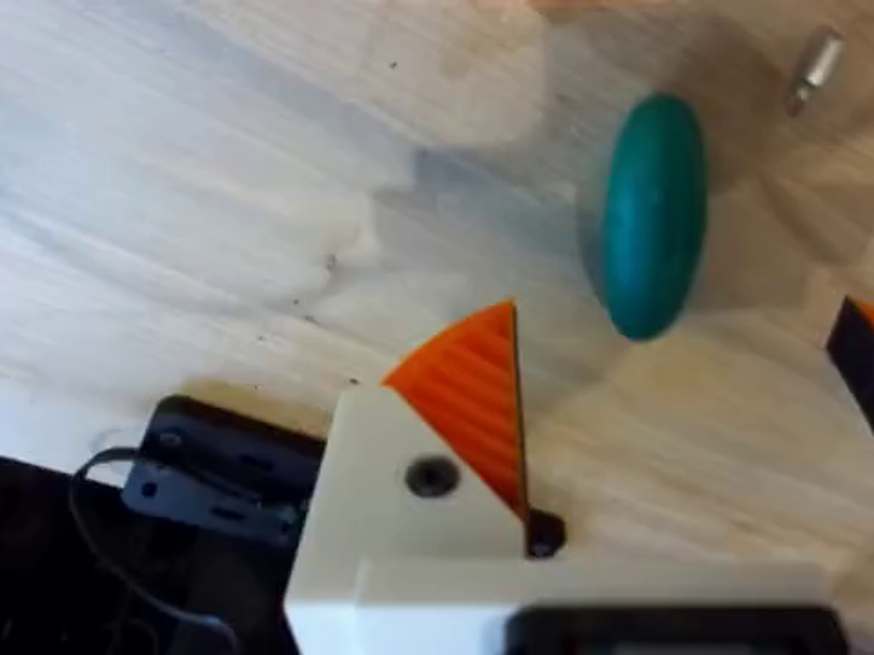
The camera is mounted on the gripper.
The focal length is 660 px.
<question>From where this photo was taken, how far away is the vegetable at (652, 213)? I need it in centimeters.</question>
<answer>Approx. 21.2 centimeters.</answer>
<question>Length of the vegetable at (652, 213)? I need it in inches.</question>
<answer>Approx. 3.3 inches.</answer>
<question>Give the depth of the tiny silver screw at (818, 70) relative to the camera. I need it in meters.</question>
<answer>Approx. 0.217 meters.</answer>
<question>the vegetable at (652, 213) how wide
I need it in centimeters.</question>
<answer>Approx. 3.2 centimeters.</answer>
